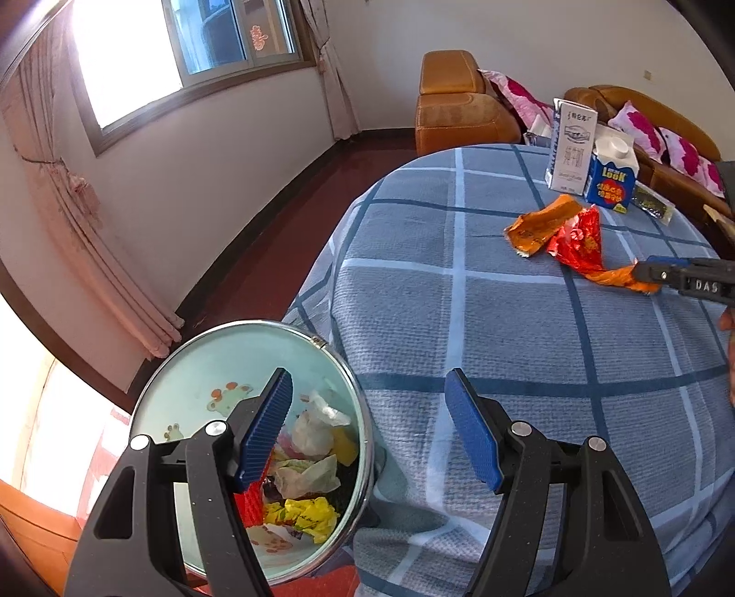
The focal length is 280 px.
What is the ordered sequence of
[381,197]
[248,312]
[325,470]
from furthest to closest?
[248,312] > [381,197] > [325,470]

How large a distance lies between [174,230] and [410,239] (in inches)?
45.27

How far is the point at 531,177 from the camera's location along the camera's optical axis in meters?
0.339

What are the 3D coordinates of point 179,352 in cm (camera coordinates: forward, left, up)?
(22.4, 17.9, -4.8)

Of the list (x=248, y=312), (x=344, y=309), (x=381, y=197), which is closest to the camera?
(x=344, y=309)

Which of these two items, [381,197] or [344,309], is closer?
[344,309]

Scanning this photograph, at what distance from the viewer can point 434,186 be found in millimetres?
328

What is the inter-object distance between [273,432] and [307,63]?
7.934 feet

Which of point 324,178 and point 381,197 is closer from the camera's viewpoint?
point 381,197

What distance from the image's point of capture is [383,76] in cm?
185.0

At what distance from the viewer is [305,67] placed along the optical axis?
1.550 meters

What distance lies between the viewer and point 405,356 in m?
0.177

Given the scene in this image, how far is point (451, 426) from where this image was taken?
0.459 ft

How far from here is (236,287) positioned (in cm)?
125.3

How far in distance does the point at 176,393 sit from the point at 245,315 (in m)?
0.954

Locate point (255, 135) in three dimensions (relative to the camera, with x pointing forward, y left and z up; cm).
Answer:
(132.6, 64.2, 95.4)

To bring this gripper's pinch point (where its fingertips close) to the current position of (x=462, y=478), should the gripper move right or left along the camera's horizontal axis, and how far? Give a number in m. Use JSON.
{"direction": "right", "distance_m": 0.049}

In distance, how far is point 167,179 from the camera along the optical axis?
34.65 inches

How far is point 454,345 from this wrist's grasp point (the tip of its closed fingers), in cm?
7.3

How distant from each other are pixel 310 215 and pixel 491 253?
151.4 cm

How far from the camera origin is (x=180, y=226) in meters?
1.005

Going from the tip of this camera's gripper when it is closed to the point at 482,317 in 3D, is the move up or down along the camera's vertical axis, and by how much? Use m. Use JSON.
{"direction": "up", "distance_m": 0.024}

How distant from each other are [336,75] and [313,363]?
95.81 inches

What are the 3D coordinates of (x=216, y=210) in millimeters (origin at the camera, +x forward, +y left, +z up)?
(1197, 742, 448)

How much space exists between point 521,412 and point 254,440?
141mm

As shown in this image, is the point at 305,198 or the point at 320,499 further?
the point at 305,198

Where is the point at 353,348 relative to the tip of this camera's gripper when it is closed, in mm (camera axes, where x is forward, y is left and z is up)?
(62, 9, 3)
